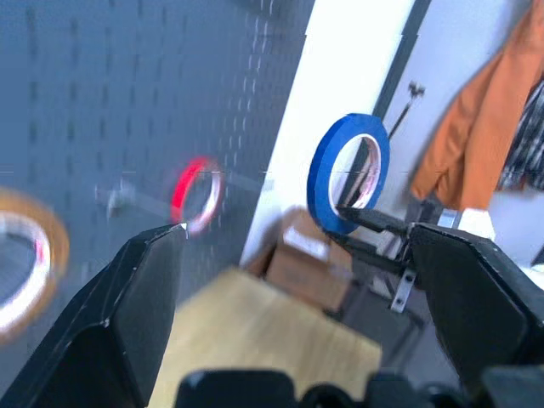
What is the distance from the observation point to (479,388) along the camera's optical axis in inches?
1.90

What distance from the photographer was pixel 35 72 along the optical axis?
0.178 meters

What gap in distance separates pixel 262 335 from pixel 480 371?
420 millimetres

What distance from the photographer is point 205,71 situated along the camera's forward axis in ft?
1.014

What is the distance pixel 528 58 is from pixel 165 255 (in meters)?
1.450

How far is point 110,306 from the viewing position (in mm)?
62

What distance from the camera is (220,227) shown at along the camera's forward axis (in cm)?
47.9

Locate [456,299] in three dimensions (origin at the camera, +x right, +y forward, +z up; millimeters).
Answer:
(45, 81, -23)

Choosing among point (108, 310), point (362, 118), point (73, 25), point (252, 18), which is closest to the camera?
point (108, 310)

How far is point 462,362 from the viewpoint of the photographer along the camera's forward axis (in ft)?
0.253

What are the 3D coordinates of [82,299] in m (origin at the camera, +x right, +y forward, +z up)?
(-0.037, 0.064, -0.018)

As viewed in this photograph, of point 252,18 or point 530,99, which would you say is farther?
point 530,99

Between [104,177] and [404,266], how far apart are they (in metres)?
0.252

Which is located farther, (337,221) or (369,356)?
(369,356)

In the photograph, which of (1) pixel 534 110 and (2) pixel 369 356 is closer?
(2) pixel 369 356

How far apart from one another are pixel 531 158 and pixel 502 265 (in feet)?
4.714

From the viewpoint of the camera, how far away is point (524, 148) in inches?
46.89

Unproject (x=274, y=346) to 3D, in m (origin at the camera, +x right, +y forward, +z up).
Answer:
(0.003, 0.450, -0.190)

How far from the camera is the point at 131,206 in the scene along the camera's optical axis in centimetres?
29.0

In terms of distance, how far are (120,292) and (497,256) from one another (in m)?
0.081

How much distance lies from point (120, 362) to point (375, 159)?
0.985 ft

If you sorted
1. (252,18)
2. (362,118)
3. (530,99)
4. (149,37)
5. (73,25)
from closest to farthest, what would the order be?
(73,25) → (149,37) → (362,118) → (252,18) → (530,99)

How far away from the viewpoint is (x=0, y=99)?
168 millimetres
